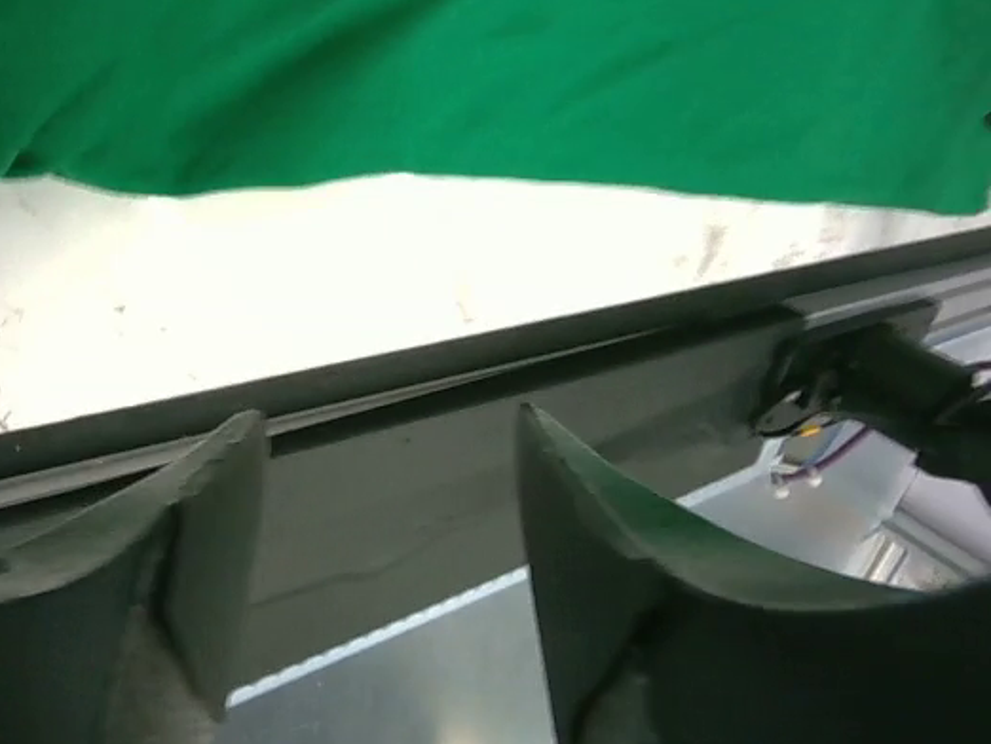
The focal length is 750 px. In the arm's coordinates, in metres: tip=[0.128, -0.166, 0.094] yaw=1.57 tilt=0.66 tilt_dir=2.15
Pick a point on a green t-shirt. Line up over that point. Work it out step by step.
Green t-shirt: at (773, 37)
Going straight down, the gripper lands at: (220, 266)
Error right in the image ≈ 0.231 m
Error up in the image ≈ 0.043 m
Image right, in the arm's axes = (cos(yaw), sin(yaw)) = (cos(1.57), sin(1.57)) = (0.001, 1.000)
Image up, in the arm's axes = (-sin(yaw), cos(yaw)) = (-1.000, 0.001)
Move = error right · image right + error up · image up = 0.231 · (0.001, 1.000) + 0.043 · (-1.000, 0.001) = (-0.043, 0.231) m
New position = tip + move = (0.128, -0.166) + (-0.043, 0.231) = (0.085, 0.065) m
Length of the move = √((-0.043)² + 0.231²) = 0.235 m
Lined up to begin with (within 0.02 m)? 0.235 ≥ 0.02, so no
